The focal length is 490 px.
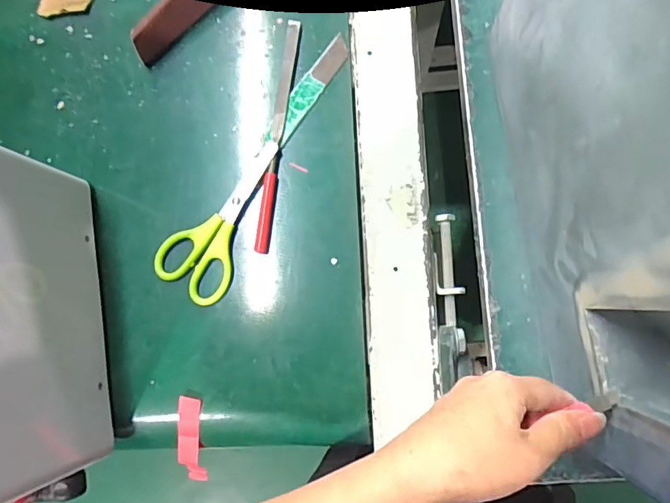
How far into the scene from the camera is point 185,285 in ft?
1.24

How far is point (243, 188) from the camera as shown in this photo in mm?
379

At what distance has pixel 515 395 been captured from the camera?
244mm

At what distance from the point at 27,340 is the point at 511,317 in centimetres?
32.0

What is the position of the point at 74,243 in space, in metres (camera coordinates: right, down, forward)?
(-0.184, -0.006, 0.350)

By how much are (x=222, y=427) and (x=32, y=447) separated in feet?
0.40

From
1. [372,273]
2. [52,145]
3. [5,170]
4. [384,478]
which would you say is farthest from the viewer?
[52,145]

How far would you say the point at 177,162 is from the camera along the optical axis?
389 millimetres

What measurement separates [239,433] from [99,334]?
12.7cm

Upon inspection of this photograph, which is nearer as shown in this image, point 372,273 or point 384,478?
point 384,478

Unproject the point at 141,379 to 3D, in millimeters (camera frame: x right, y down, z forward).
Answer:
(-146, 96, 371)

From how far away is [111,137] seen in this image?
1.321 feet

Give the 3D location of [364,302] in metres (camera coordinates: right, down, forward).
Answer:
(0.021, 0.037, 0.363)

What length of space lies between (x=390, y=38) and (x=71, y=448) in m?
0.36

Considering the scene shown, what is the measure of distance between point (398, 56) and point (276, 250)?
17.4 cm

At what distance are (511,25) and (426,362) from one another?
0.23 metres

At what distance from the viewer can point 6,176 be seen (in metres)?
0.30

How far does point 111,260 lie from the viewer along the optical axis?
0.39m

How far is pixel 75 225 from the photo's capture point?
0.35 metres

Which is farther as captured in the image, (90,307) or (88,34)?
(88,34)

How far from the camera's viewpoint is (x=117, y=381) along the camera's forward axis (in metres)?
0.37

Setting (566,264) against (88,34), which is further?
(88,34)

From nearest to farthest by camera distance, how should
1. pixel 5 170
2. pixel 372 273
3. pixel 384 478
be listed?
pixel 384 478, pixel 5 170, pixel 372 273
